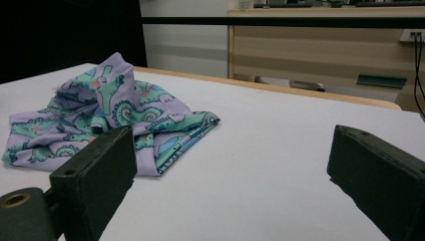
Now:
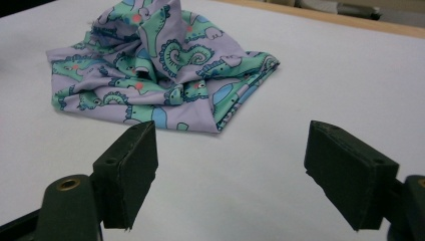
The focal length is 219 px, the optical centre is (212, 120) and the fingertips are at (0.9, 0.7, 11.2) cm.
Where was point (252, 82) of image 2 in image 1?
[193, 134]
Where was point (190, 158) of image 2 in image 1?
[129, 198]
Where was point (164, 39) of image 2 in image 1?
[117, 100]
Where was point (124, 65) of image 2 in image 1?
[82, 124]
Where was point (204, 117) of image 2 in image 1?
[146, 162]
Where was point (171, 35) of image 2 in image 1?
[124, 97]
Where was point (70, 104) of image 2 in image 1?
[21, 158]
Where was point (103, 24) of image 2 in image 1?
[66, 90]
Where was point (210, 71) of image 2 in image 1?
[158, 126]
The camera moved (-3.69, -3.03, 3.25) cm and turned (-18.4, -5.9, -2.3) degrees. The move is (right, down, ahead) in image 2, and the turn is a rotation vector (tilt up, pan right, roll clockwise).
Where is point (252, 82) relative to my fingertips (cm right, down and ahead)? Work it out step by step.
Same point in image 1: (193, 134)
Lens distortion: small
Corrected for the turn = (193, 134) rotated by (18.4, 5.9, 2.3) degrees = (216, 62)
Shift in x = 216 - 252 = -36 px
Pixels from centre = 216 - 212 = 4 px
Depth = (focal length × move right - pixels from centre × move ahead) / shift = (219 × (-3.69) - 4 × 3.25) / (-36) = (-808.11 - 13) / (-36) = -821.11 / (-36) = 22.8 cm
Right of the camera = (x - centre x) × depth / focal length = (252 - 212) × 22.8 / 219 = 4.2 cm
Down from the camera = (y - centre y) × depth / focal length = (82 - 120) × 22.8 / 219 = -4.0 cm
Offset = (right, down, depth) - fingertips = (4.2, -4.0, 22.8) - (0.9, 0.7, 11.2) = (3.3, -4.7, 11.6) cm
If I closed now, would that point be between the fingertips? no
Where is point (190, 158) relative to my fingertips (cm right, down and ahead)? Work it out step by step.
Same point in image 1: (129, 198)
Lens distortion: small
Corrected for the turn = (129, 198) rotated by (18.4, 5.9, 2.3) degrees = (156, 121)
Shift in y = 121 - 158 = -37 px
Pixels from centre = 121 - 120 = 1 px
Depth = (focal length × move down - pixels from centre × move ahead) / shift = (219 × (-3.03) - 1 × 3.25) / (-37) = (-663.57 - 3.25) / (-37) = -666.82 / (-37) = 18.0 cm
Right of the camera = (x - centre x) × depth / focal length = (190 - 212) × 18.0 / 219 = -1.8 cm
Down from the camera = (y - centre y) × depth / focal length = (158 - 120) × 18.0 / 219 = 3.1 cm
Offset = (right, down, depth) - fingertips = (-1.8, 3.1, 18.0) - (0.9, 0.7, 11.2) = (-2.7, 2.4, 6.8) cm
If I closed now, would that point be between the fingertips? no
